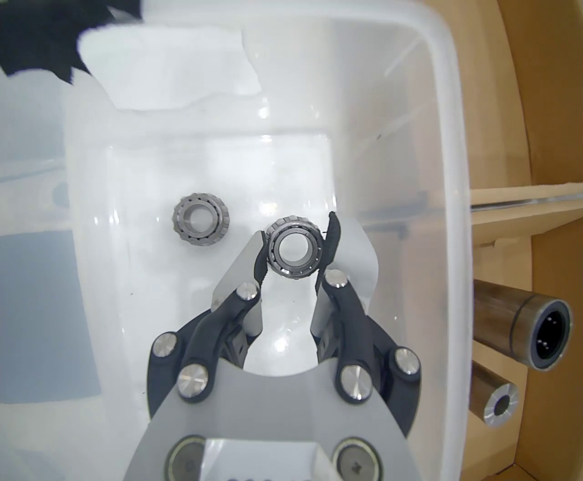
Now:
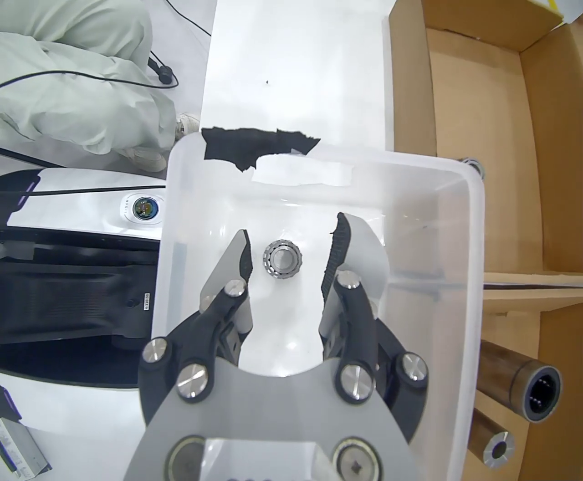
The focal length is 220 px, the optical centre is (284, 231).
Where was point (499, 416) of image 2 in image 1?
[496, 365]
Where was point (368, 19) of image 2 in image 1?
out of view
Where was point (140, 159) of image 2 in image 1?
hidden
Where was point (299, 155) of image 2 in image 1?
[132, 23]
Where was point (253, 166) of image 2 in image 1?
[78, 67]
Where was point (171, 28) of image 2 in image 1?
out of view
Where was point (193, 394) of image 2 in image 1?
on the gripper
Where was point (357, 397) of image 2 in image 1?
on the gripper
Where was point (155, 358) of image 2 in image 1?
on the gripper
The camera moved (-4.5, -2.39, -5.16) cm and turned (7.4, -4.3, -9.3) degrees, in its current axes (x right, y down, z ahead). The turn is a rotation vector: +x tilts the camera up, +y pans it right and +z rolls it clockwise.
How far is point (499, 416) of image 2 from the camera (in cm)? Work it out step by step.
In image 1: (496, 365)
Lens distortion: too large to triangulate
Depth ≈ 21.2 cm
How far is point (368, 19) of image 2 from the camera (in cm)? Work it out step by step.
In image 1: out of view, so can't triangulate
Depth ≈ 24.8 cm
